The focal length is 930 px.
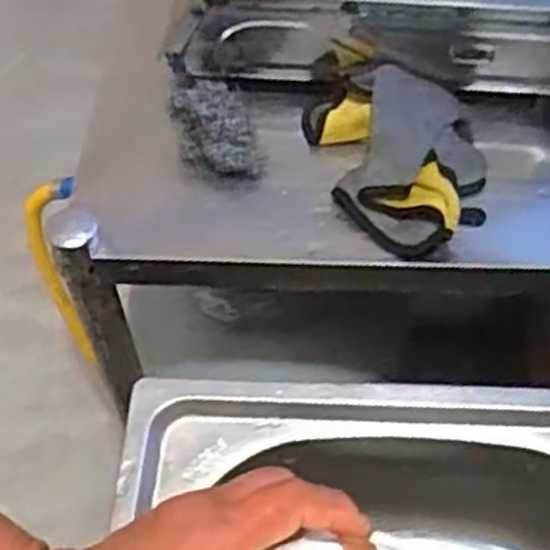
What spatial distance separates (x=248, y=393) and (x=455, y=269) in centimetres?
18.0

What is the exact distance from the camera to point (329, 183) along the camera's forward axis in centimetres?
72.9

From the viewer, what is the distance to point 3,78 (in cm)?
188.2

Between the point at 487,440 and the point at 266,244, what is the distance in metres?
0.21

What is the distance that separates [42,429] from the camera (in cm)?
145.4

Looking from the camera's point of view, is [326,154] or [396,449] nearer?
[396,449]

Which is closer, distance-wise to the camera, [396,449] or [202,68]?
[396,449]

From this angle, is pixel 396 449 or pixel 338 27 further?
pixel 338 27

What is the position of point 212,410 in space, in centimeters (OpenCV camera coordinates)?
(-4.1, 9.0, 61.6)

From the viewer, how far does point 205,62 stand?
0.76m

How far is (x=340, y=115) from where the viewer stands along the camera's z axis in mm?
740

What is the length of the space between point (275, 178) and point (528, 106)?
21.9 cm

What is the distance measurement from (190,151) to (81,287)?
0.14 metres

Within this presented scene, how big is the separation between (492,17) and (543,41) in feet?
0.14

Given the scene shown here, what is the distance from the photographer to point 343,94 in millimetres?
755

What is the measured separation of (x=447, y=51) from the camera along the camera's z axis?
28.20 inches

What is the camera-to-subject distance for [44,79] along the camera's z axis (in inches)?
73.87

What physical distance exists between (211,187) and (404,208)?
0.533 feet

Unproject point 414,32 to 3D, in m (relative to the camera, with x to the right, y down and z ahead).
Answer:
(0.106, -0.184, 0.710)

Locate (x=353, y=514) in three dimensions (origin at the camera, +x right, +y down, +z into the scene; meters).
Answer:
(0.033, 0.101, 0.386)

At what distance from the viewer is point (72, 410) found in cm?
145.3
